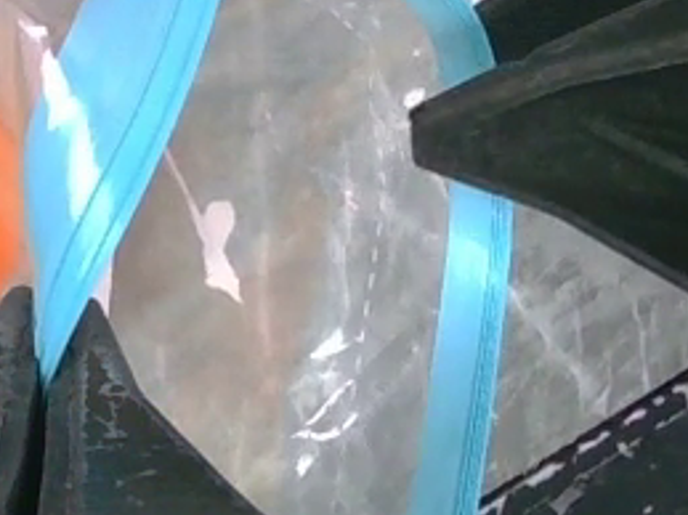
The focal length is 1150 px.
What's the distance between the spot at pixel (415, 131) and the spot at pixel (99, 484)?
A: 13.3cm
B: 7.7cm
C: 23.0cm
D: 4.5cm

A

Estimate the camera's range to the spot at pixel (516, 102).
A: 5.9cm
B: 34.4cm
C: 10.7cm
D: 19.2cm

D

Is the spot at pixel (575, 75) or is the spot at pixel (620, 288) the farther one from the camera?
A: the spot at pixel (575, 75)
B: the spot at pixel (620, 288)

B

Estimate the camera's range to the spot at pixel (282, 330).
A: 14.5cm
B: 23.5cm
C: 38.1cm

C

Of the two, the spot at pixel (99, 484) and the spot at pixel (410, 431), which one is farther back?
A: the spot at pixel (410, 431)
B: the spot at pixel (99, 484)

A

